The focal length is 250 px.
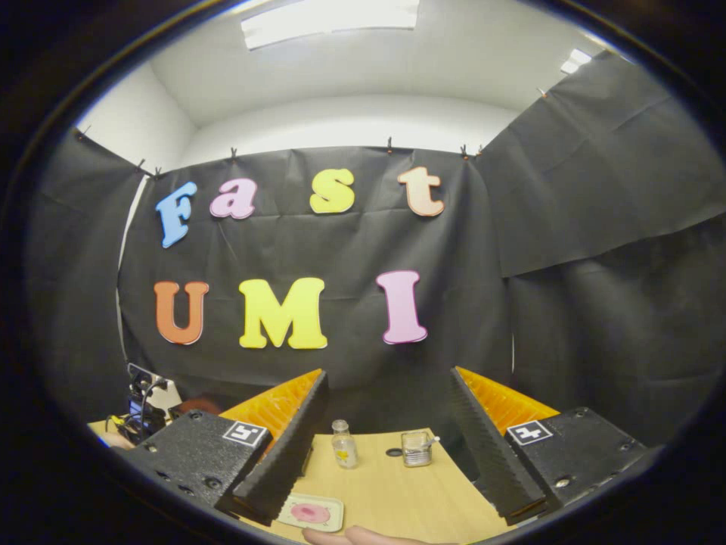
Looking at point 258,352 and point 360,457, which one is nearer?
point 360,457

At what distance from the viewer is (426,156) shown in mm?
1113

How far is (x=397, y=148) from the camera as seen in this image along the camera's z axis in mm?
1114

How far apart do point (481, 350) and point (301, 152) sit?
132.1 cm

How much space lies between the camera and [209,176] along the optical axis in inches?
37.72

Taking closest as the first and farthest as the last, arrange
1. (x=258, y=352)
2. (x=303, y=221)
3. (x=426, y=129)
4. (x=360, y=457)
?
1. (x=360, y=457)
2. (x=258, y=352)
3. (x=303, y=221)
4. (x=426, y=129)

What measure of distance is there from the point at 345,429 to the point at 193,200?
48.02 inches

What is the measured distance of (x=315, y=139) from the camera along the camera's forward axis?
1115 millimetres

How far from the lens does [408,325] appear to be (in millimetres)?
878

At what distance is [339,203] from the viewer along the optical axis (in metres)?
1.003

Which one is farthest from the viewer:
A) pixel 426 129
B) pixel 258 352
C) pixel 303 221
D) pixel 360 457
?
pixel 426 129

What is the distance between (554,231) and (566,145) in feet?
1.253

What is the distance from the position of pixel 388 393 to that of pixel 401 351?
0.199 metres

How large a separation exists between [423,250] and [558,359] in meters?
0.719

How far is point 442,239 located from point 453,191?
1.003ft

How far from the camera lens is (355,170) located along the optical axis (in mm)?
1061

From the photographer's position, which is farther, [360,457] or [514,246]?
[514,246]

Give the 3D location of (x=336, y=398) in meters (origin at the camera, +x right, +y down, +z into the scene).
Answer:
(-0.112, 0.536, 0.803)

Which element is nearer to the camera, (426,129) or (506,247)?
(506,247)

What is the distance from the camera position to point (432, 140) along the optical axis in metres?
1.164

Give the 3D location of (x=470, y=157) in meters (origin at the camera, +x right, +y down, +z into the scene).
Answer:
(0.590, -0.743, 1.134)

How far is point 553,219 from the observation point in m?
0.647

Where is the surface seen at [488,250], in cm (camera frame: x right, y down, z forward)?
(55.4, -11.6, 97.0)
